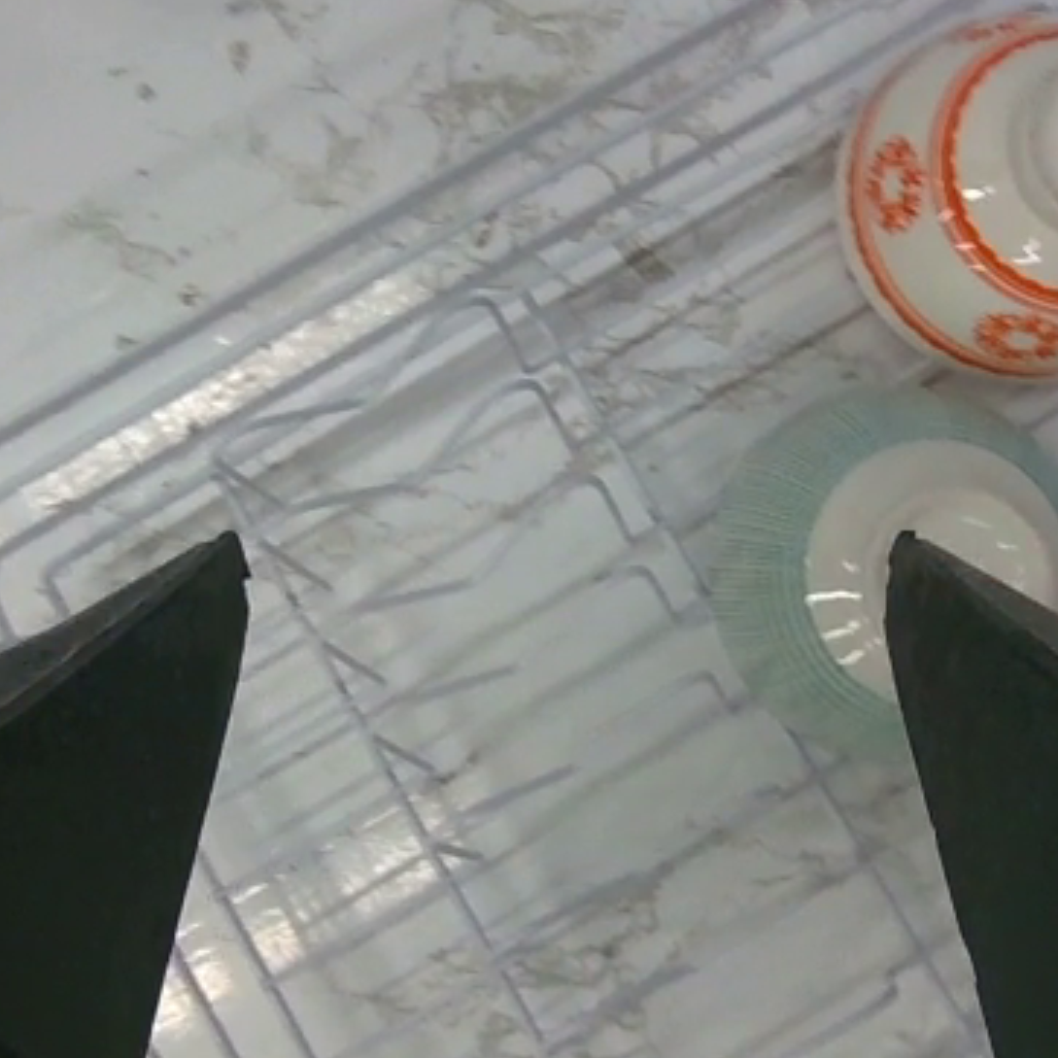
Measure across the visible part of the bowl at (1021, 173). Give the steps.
True span: about 10.1 cm
Edges: (996, 22), (1054, 373)
Span in the image = sqrt((1054 - 996)^2 + (373 - 22)^2) = 356 px
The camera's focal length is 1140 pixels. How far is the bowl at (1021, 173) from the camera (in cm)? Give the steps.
Depth = focal length * true span / span in the image = 1140 * 10.1 / 356 = 32.3 cm
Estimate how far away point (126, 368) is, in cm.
37.1
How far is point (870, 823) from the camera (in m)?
0.361
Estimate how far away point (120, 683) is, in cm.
11.0
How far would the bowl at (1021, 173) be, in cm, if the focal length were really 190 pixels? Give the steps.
Depth = focal length * true span / span in the image = 190 * 10.1 / 356 = 5.4 cm
